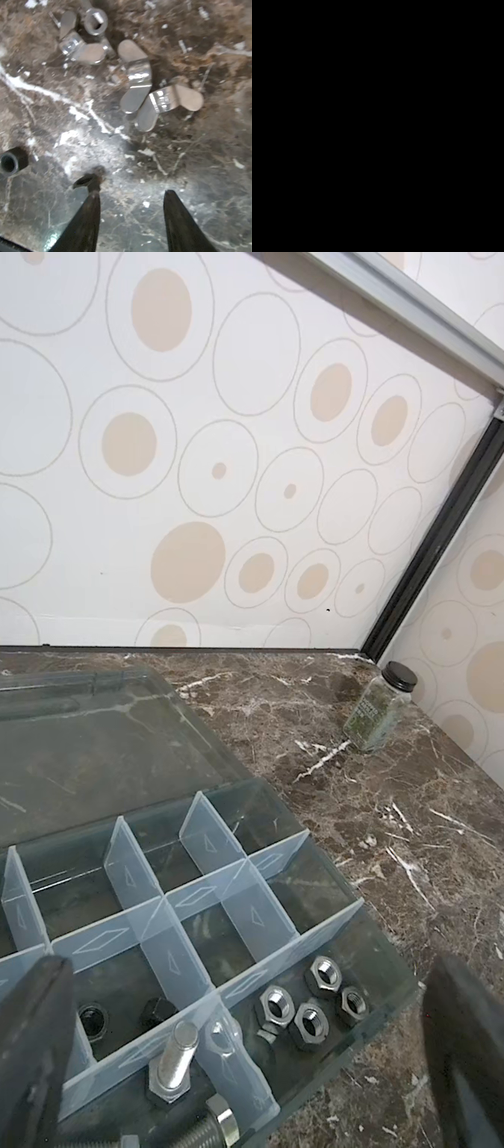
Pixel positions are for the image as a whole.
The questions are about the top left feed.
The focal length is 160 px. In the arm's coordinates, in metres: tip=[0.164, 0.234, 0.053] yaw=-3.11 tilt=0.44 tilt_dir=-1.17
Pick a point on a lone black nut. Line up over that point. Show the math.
Lone black nut: pixel (9, 162)
Going straight down, the gripper lands at: (139, 168)
Offset right in the picture: about -0.121 m
Offset up in the picture: about 0.002 m
Picture right, in the arm's axes = (cos(yaw), sin(yaw)) = (cos(-3.11), sin(-3.11)) = (-1.000, -0.032)
Picture up, in the arm's axes = (-sin(yaw), cos(yaw)) = (0.032, -1.000)
Move = offset right * picture right + offset up * picture up = -0.121 * (-1.000, -0.032) + 0.002 * (0.032, -1.000) = (0.121, 0.002) m
New position = tip + move = (0.164, 0.234) + (0.121, 0.002) = (0.285, 0.236) m
Distance to move = sqrt(0.121^2 + 0.002^2) = 0.121 m
Lined up before moving (within 0.02 m)? 0.121 >= 0.02, so no
